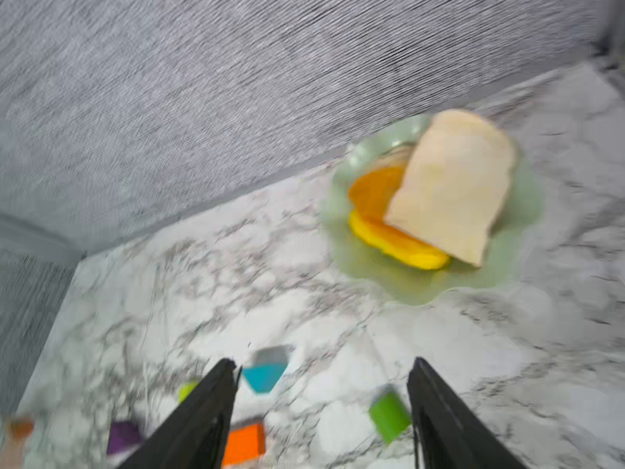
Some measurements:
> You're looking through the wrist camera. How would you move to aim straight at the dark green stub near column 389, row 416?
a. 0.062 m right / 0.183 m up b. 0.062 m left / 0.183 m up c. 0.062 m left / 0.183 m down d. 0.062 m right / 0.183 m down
d. 0.062 m right / 0.183 m down
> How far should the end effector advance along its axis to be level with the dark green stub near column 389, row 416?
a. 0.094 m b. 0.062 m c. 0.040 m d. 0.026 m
a. 0.094 m
